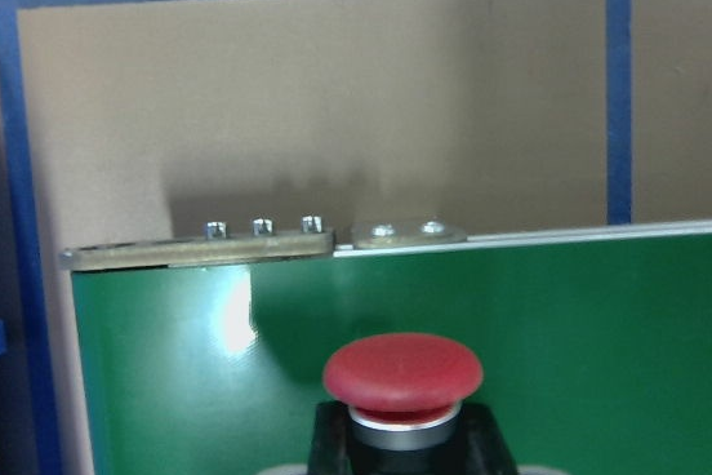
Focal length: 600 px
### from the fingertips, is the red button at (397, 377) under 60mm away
Yes.

